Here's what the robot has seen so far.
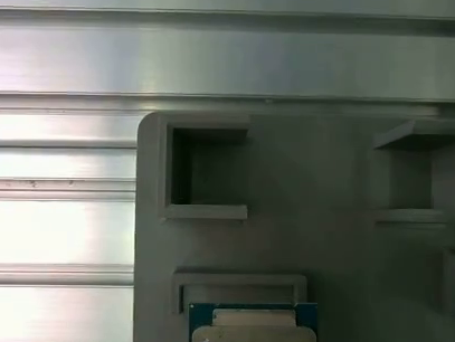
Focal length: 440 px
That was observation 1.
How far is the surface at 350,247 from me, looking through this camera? The z-distance from the camera to the surface at 350,247 is 7.8 inches.
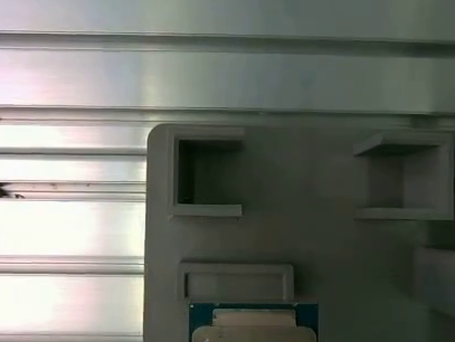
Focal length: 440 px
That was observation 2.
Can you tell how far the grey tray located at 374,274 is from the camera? The range from the camera to the grey tray located at 374,274 is 9.0 inches.
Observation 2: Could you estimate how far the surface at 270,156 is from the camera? Relative to the camera, the surface at 270,156 sits at a depth of 9.1 inches.
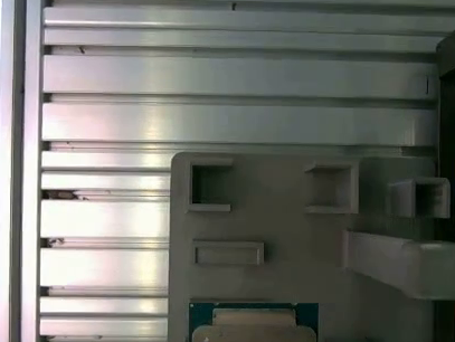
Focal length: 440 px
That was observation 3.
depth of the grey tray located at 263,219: The range from the camera to the grey tray located at 263,219 is 14.0 inches.
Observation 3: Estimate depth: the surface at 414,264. The picture puts the surface at 414,264 at a depth of 8.7 inches.
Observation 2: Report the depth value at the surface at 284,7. The distance from the camera to the surface at 284,7 is 9.6 inches.
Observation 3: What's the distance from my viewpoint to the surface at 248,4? The distance between the camera and the surface at 248,4 comes out to 15.0 inches.
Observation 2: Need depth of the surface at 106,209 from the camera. The z-distance from the camera to the surface at 106,209 is 9.2 inches.
